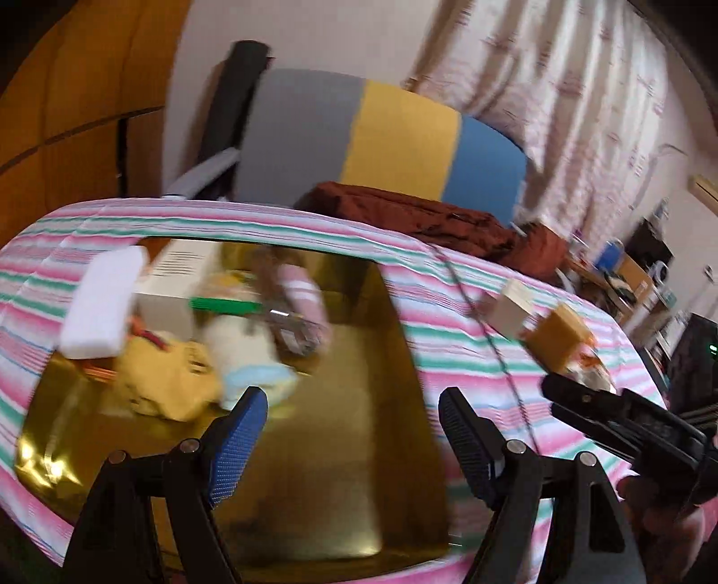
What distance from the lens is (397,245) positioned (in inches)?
17.17

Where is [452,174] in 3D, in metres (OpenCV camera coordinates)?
(0.363, -0.511, 0.873)

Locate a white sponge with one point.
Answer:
(100, 306)

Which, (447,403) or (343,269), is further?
(343,269)

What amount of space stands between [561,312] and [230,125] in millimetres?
1094

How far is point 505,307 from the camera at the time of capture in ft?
1.05

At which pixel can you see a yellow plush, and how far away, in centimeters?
(166, 382), 13.4 centimeters

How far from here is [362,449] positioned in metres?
0.19

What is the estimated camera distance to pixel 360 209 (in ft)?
2.68

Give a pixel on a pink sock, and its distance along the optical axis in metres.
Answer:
[301, 292], 0.238 metres

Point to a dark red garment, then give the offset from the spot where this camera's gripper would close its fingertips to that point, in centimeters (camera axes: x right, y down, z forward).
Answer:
(418, 215), offset (21.5, -36.4, 73.0)

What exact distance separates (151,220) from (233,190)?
0.58 m

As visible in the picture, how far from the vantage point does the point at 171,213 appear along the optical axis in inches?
13.94

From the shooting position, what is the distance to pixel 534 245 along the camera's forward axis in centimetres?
56.9

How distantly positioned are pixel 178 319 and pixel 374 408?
172 millimetres

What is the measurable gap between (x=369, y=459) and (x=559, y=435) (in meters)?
0.23

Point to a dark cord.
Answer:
(487, 334)

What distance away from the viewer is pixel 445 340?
0.968ft

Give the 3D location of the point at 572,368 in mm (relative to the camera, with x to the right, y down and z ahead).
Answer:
(311, 77, 297)

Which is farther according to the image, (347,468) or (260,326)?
(260,326)

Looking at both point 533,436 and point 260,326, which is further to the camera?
point 533,436

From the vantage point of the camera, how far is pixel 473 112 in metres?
0.85

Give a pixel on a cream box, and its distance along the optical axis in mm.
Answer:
[180, 278], 185 mm
